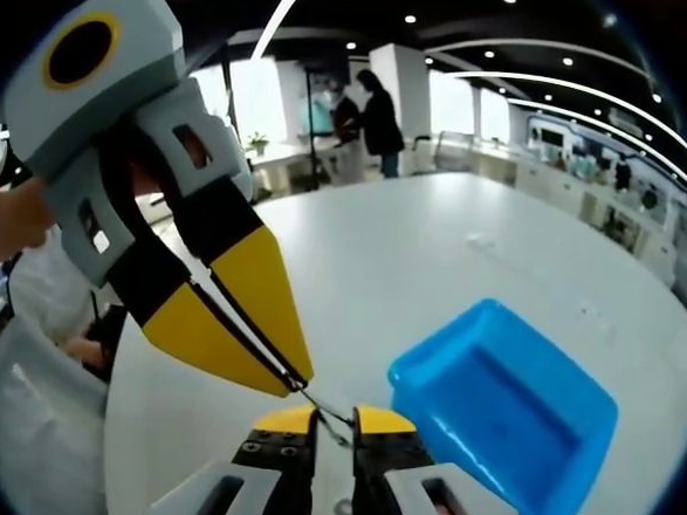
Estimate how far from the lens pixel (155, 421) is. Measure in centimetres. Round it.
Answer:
about 14 cm
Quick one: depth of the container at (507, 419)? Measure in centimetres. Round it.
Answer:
about 14 cm
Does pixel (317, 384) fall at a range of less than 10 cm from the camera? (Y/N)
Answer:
N
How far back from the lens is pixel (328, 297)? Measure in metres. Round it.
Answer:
about 0.30 m
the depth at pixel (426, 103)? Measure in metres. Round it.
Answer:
about 2.98 m
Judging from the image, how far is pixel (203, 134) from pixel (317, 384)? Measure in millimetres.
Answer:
about 204 mm
